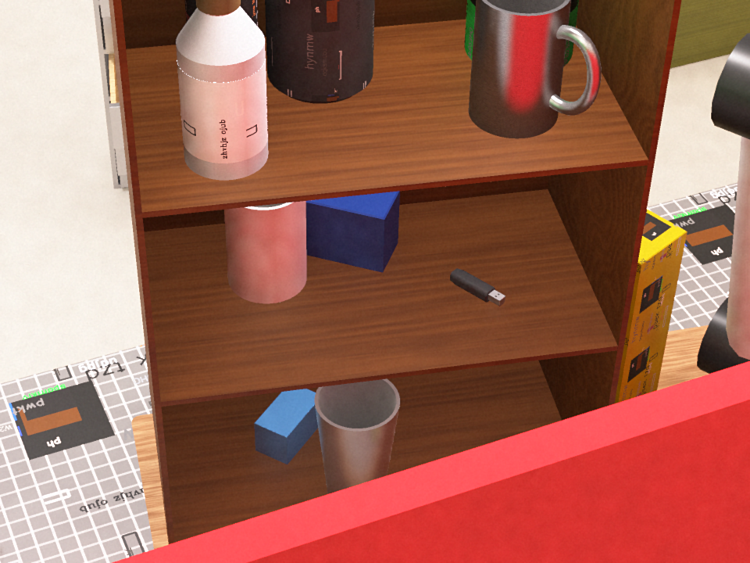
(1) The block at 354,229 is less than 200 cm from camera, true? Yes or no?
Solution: yes
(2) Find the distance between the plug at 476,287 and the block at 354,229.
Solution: 11 cm
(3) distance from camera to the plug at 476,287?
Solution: 132 cm
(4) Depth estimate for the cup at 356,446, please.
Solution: 132 cm
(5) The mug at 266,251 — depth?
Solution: 128 cm
